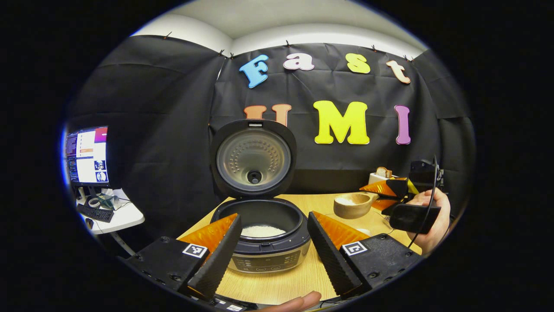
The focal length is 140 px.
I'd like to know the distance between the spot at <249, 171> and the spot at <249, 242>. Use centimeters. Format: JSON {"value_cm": 20.3}
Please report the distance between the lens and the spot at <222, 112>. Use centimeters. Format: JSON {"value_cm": 84.4}
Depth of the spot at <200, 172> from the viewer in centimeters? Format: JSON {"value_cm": 81.4}
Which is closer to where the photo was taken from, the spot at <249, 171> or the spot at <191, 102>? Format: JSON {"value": "spot at <249, 171>"}
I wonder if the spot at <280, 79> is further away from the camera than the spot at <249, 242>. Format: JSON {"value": true}
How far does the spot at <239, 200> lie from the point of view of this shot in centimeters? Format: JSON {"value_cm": 33.8}
